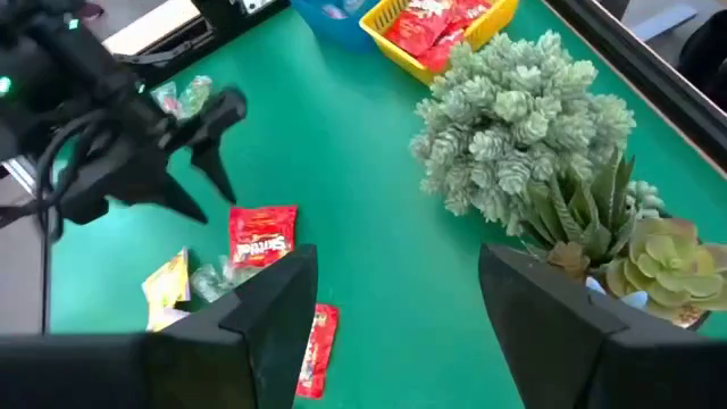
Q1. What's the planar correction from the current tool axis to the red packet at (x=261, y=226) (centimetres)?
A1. The gripper should go 12.3 centimetres to the left and 11.4 centimetres down.

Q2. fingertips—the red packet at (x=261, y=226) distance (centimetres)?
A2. 33.0 centimetres away.

